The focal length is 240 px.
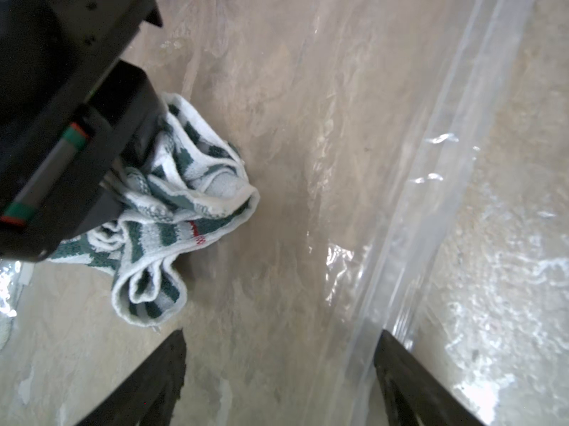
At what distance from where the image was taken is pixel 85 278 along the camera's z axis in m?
0.203

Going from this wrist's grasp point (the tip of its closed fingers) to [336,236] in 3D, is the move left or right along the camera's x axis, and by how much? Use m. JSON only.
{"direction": "right", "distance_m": 0.029}

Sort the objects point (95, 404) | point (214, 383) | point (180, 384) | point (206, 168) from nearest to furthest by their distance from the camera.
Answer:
point (180, 384), point (206, 168), point (214, 383), point (95, 404)

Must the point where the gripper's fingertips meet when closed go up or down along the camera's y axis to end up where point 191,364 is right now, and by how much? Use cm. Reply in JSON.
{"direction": "down", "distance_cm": 4.0}

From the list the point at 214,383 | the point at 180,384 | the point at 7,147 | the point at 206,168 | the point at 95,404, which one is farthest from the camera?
the point at 95,404

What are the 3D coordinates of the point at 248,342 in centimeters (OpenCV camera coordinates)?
(-2.1, 7.0, 13.8)

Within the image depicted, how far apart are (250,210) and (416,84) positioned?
0.106 m

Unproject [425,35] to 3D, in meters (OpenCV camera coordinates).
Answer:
(0.073, -0.086, 0.123)

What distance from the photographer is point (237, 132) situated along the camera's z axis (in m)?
0.161

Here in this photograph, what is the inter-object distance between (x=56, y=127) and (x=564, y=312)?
181mm

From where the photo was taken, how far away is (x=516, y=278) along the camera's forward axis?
9.8 cm

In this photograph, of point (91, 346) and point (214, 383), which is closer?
point (214, 383)

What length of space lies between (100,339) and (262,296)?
0.147m

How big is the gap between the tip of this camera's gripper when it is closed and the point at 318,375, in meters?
0.042

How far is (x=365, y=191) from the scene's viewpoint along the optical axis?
12.5cm

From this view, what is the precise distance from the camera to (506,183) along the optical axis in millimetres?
103

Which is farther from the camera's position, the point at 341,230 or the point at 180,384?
the point at 341,230

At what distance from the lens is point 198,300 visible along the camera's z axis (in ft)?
0.510

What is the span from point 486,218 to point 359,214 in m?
0.053

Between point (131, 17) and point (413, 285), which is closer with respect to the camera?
point (131, 17)

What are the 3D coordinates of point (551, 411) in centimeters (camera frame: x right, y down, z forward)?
(9.8, 6.8, 8.9)

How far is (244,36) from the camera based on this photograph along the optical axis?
171 mm

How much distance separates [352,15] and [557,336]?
0.173m

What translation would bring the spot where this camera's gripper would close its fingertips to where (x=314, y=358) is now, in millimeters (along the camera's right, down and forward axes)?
(16, 21, 28)

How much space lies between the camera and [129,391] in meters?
0.065

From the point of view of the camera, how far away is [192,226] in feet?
0.406

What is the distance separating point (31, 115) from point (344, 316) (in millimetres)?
134
